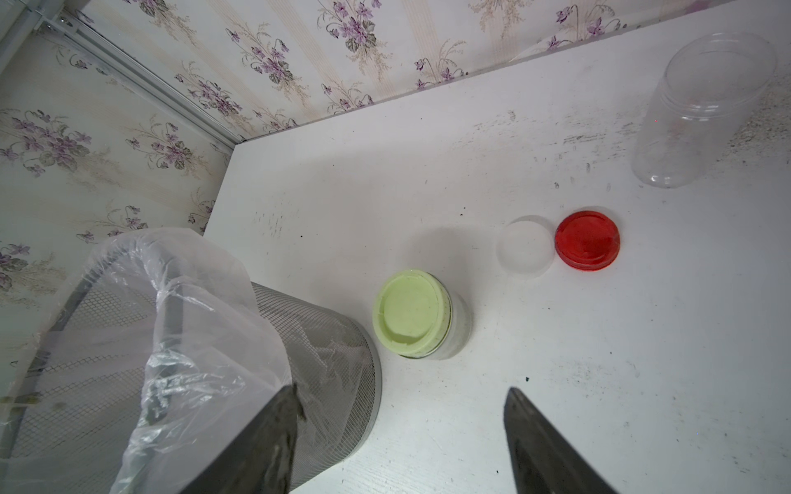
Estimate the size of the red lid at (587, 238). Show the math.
Actual span ~ 6.5 cm
Opposite edges: (587, 210), (587, 270)
Span in the image = 270 - 210 = 60 px
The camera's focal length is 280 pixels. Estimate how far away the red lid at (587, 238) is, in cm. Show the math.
Depth = focal length * actual span / span in the image = 280 * 6.5 / 60 = 30.3 cm
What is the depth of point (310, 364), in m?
0.284
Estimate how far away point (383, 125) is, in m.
0.541
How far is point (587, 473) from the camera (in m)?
0.060
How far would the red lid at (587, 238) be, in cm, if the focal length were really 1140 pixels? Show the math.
Depth = focal length * actual span / span in the image = 1140 * 6.5 / 60 = 123.5 cm
